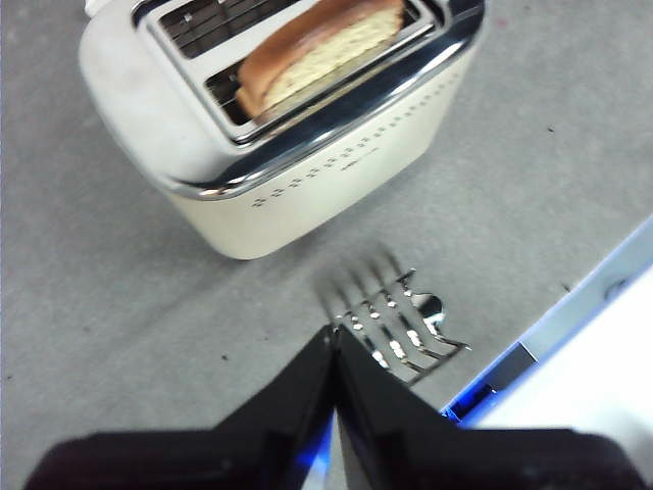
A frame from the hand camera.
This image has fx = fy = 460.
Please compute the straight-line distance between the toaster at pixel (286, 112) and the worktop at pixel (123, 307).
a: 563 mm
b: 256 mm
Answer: b
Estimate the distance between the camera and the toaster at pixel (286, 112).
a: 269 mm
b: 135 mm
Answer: a
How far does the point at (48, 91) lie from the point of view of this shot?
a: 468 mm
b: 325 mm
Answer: a
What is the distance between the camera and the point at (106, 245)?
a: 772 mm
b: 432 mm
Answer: b
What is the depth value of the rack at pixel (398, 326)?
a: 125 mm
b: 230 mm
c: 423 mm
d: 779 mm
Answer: c
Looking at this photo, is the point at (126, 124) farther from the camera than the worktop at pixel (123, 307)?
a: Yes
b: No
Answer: b
